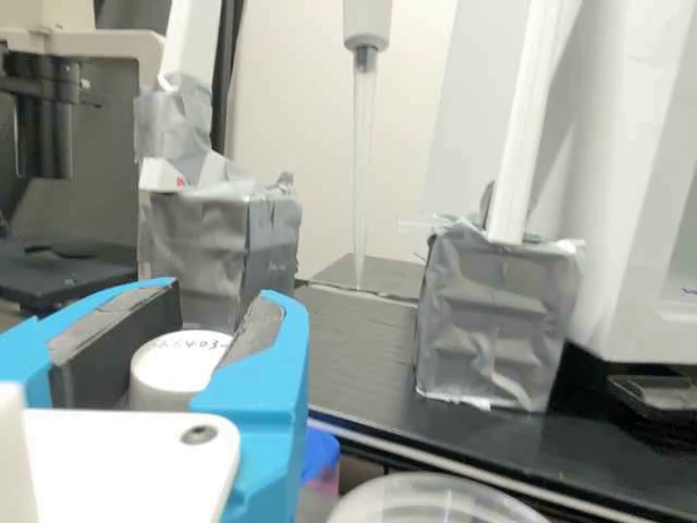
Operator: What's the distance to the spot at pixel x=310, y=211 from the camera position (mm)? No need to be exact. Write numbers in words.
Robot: one thousand two hundred thirty-one millimetres
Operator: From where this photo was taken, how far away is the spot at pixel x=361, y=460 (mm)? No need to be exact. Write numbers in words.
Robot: two hundred eighty-eight millimetres
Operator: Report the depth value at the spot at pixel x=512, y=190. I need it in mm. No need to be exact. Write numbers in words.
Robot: three hundred one millimetres
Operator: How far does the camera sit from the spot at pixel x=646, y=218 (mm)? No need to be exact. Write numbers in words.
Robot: three hundred one millimetres
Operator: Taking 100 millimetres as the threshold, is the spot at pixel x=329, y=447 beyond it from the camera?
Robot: yes
